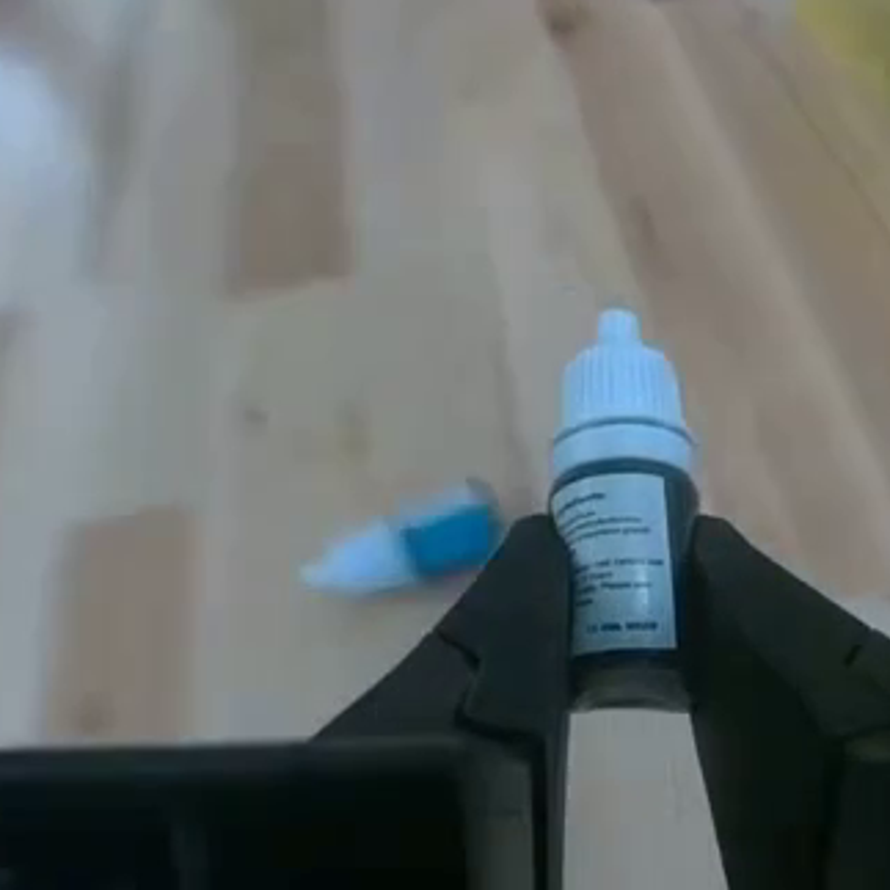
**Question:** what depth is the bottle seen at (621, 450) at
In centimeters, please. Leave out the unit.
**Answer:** 10.6

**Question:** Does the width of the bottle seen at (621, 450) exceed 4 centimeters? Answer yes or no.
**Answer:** No.

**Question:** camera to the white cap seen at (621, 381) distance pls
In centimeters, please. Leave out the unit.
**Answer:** 11.3

